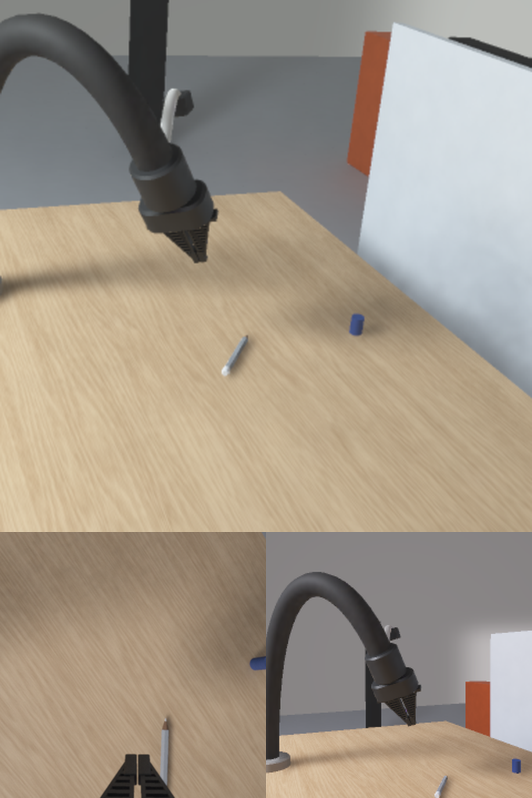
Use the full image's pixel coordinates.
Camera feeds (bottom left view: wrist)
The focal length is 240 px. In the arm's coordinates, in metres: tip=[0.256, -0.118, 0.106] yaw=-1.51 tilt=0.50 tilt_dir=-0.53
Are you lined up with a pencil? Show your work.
Pencil: pixel (164, 752)
Going straight down, the gripper lands at: (109, 731)
Error right in the image ≈ 0.062 m
Error up in the image ≈ -0.025 m
Image right, in the arm's axes = (cos(yaw), sin(yaw)) = (cos(-1.51), sin(-1.51)) = (0.061, -0.998)
Image up, in the arm's axes = (-sin(yaw), cos(yaw)) = (0.998, 0.061)
Move = error right × image right + error up × image up = 0.062 × (0.061, -0.998) + (-0.025) × (0.998, 0.061) = (-0.021, -0.063) m
Target = tip + move = (0.256, -0.118) + (-0.021, -0.063) = (0.235, -0.181) m
Distance to move = √((-0.021)² + (-0.063)²) = 0.066 m
Lined up (within 0.02 m)? 0.066 ≥ 0.02, so no
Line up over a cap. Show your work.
Cap: pixel (262, 662)
Going straight down, the gripper lands at: (109, 731)
Error right in the image ≈ 0.189 m
Error up in the image ≈ 0.079 m
Image right, in the arm's axes = (cos(yaw), sin(yaw)) = (cos(-1.51), sin(-1.51)) = (0.061, -0.998)
Image up, in the arm's axes = (-sin(yaw), cos(yaw)) = (0.998, 0.061)
Move = error right × image right + error up × image up = 0.189 × (0.061, -0.998) + 0.079 × (0.998, 0.061) = (0.090, -0.184) m
Target = tip + move = (0.256, -0.118) + (0.090, -0.184) = (0.346, -0.302) m
Distance to move = √(0.090² + (-0.184)²) = 0.205 m
Lined up before moving (within 0.02 m)? 0.205 ≥ 0.02, so no
